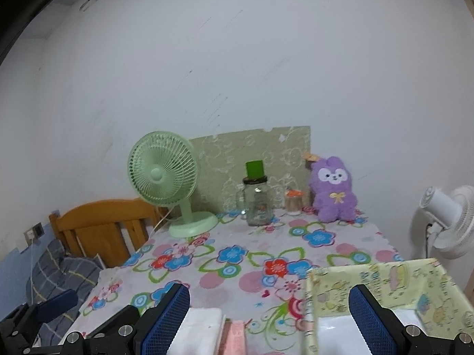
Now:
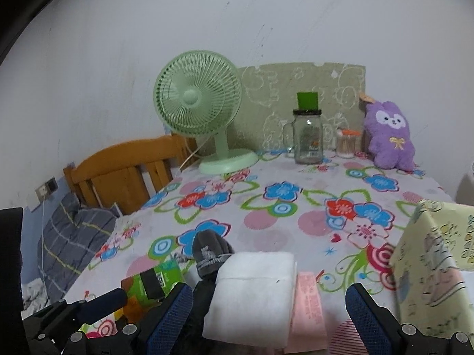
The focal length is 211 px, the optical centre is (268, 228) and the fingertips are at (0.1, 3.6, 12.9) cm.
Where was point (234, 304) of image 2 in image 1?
[183, 340]
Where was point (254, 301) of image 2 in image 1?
[194, 339]
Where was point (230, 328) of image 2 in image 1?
out of view
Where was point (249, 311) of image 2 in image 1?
[191, 345]
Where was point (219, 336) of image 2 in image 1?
out of view
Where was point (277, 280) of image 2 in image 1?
[209, 326]
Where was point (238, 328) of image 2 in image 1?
out of view
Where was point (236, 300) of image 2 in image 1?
[184, 338]
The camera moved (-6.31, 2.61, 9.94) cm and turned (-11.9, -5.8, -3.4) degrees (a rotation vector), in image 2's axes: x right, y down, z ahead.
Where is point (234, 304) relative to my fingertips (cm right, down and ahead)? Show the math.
Match in image 1: (183, 340)
Lens distortion: too large to triangulate
Depth by eye ≈ 15.8 cm
Right of the camera ≈ -2.8 cm
Down from the camera ≈ 6.0 cm
From the fingertips = (right, down, depth) - fingertips = (-2.8, 6.0, 15.8) - (0.1, 3.6, 12.9) = (-2.9, 2.4, 2.9) cm
Between the fingers? no
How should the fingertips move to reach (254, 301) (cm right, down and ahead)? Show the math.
Match in image 1: (194, 339)
Lens distortion: too large to triangulate
Depth by eye ≈ 15.6 cm
Right of the camera ≈ -1.1 cm
Down from the camera ≈ 5.6 cm
From the fingertips = (right, down, depth) - fingertips = (-1.1, 5.6, 15.6) - (0.1, 3.6, 12.9) = (-1.2, 2.0, 2.7) cm
Between the fingers? no
